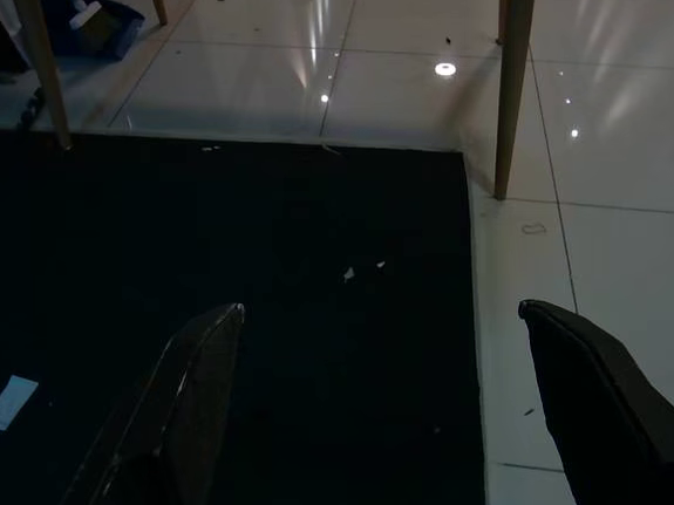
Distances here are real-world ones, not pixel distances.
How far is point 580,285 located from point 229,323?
990 mm

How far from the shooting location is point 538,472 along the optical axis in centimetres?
76.2

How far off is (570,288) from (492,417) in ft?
1.060

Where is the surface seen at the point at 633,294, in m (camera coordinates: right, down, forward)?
(0.587, 0.083, 0.936)

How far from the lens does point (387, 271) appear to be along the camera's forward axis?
97.8 cm

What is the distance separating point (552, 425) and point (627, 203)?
1.168 metres

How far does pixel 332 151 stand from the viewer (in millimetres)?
1208

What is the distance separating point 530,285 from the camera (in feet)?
3.157

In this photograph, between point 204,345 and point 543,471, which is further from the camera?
point 543,471

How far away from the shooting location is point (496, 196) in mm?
1102

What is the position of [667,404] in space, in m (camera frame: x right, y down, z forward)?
(0.051, 0.024, 0.074)

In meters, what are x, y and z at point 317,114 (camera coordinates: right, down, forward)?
(-0.054, -0.378, 1.308)

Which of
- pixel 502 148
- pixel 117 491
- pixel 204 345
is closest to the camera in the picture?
pixel 117 491

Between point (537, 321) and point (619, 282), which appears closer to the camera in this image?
point (537, 321)

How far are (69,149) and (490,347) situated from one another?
114.5cm

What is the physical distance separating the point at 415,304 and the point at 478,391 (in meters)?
0.197

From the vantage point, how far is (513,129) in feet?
3.211

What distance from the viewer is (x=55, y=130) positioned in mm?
1314

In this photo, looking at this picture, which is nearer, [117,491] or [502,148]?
[117,491]

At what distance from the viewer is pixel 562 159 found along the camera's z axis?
116.2 cm

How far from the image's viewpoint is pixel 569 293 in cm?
94.6

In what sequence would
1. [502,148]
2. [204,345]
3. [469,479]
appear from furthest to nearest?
[502,148]
[469,479]
[204,345]

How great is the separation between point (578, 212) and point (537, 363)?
1.089 metres
